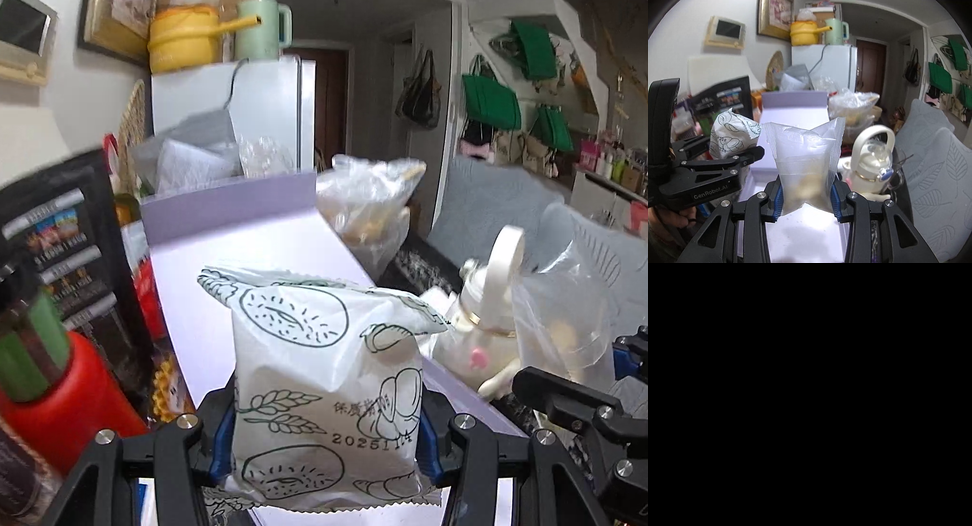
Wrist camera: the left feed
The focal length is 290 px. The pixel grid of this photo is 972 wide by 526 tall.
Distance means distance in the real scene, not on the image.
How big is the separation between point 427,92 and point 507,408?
2.164 m

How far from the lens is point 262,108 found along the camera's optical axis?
791mm

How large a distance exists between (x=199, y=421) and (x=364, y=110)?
3596mm

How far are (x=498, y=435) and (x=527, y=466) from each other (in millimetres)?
15

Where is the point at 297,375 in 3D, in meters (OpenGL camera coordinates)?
(-0.006, -0.024, -0.060)

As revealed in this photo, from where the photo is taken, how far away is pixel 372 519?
0.173m

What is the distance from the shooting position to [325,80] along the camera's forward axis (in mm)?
3231

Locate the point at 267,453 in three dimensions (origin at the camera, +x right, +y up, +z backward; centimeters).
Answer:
(-1.4, -4.6, -5.9)

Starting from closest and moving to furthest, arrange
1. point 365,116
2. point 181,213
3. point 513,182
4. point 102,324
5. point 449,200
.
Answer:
point 102,324, point 181,213, point 513,182, point 449,200, point 365,116

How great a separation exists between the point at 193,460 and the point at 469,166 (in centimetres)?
99.6

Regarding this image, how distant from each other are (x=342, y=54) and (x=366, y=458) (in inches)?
160.70

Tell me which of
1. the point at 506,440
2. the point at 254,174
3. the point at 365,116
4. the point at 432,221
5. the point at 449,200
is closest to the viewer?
the point at 506,440

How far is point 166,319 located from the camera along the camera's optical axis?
24.3 cm

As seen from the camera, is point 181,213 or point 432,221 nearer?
point 181,213

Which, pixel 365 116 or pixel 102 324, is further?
pixel 365 116

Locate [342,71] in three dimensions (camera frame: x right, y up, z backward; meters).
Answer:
(0.242, 2.482, -3.193)

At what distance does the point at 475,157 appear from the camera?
1.617m

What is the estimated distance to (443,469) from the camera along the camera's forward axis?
0.185ft

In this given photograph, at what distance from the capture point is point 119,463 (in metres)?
0.048

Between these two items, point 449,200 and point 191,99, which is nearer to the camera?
point 191,99

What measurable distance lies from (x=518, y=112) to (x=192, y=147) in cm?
197.7

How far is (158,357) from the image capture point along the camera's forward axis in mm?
268

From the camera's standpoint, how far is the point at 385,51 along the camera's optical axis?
2.478 metres
